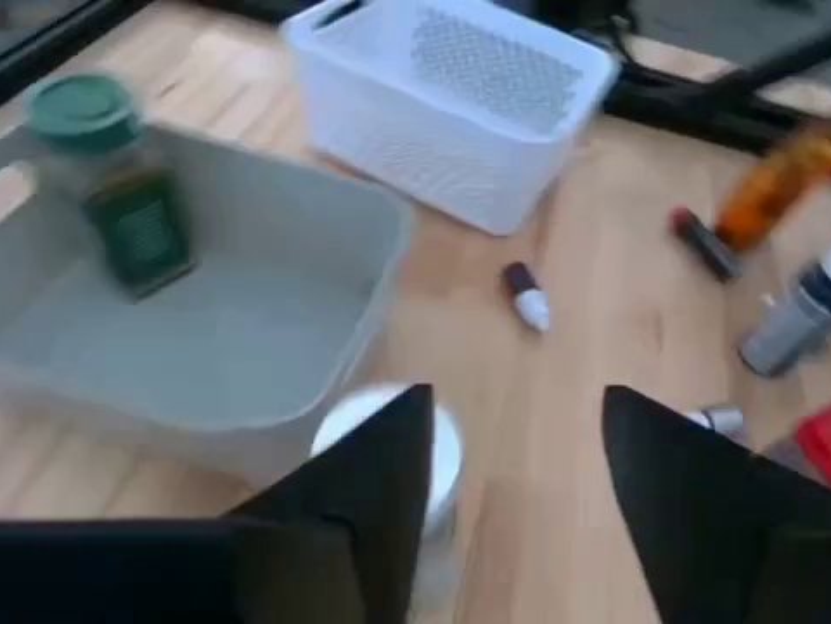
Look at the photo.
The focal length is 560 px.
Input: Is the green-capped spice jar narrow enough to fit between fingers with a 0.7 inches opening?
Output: No.
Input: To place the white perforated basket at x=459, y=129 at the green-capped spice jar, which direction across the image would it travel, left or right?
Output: Left.
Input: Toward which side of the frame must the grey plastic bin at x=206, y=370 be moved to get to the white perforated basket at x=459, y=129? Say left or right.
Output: Right.
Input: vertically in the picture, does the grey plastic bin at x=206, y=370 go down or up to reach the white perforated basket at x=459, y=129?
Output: Up.
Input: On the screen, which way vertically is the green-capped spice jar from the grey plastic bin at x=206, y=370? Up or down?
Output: Up.
